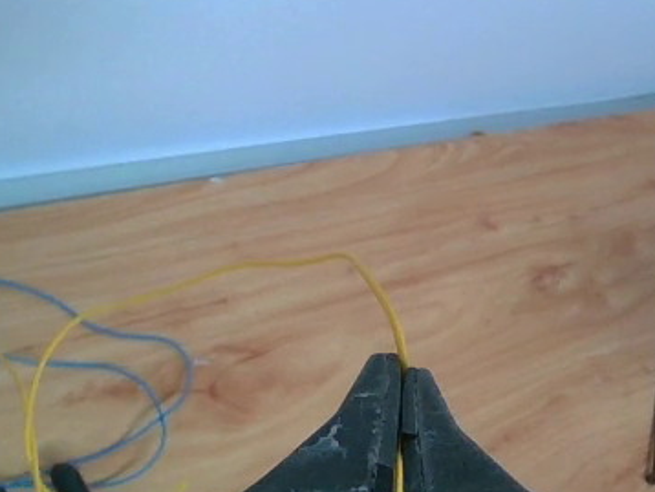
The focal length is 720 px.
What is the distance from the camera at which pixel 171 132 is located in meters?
0.53

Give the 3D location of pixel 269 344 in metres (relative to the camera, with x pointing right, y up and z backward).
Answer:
(-0.039, -0.069, -0.502)

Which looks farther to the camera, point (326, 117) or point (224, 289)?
point (326, 117)

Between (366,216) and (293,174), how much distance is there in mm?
67

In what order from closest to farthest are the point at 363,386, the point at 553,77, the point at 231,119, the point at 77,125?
the point at 363,386 → the point at 77,125 → the point at 231,119 → the point at 553,77

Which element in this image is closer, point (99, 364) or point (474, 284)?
point (99, 364)

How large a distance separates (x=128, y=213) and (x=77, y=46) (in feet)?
0.42

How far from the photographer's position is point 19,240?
47.4 centimetres

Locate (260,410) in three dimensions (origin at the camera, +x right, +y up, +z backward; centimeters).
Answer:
(-4.4, -11.0, -47.9)

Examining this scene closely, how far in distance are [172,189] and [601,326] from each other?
386 mm

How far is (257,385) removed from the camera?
1.594 feet

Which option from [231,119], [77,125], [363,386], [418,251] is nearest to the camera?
[363,386]

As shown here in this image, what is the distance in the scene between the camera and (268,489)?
0.08m

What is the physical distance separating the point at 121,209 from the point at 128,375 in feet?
0.39

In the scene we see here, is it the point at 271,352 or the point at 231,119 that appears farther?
the point at 231,119

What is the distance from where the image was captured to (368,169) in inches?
23.84

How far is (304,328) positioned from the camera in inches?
20.37

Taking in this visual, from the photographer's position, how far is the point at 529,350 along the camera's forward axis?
1.909 feet

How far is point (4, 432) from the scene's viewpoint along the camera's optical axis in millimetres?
420

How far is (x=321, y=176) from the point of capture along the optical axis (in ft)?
1.91

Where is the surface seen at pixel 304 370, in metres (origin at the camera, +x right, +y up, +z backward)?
(-0.015, -0.088, -0.503)

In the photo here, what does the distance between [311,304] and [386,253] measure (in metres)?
0.08

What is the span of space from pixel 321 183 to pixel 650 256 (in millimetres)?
350
